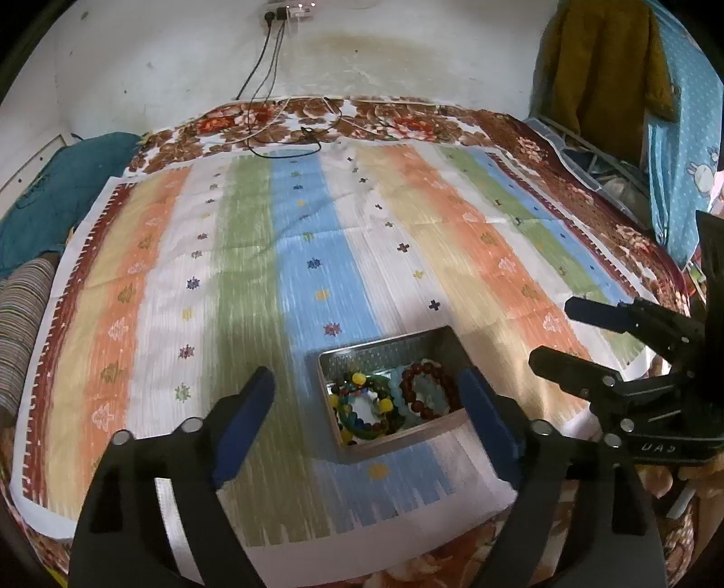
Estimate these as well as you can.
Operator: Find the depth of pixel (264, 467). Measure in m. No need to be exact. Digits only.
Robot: 0.22
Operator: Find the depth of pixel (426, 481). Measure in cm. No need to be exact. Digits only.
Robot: 22
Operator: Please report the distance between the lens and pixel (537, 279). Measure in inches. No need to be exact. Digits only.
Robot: 17
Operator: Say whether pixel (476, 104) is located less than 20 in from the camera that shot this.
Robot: Nope
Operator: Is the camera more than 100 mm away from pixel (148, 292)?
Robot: Yep
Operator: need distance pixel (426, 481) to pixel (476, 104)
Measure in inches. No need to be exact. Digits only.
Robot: 54
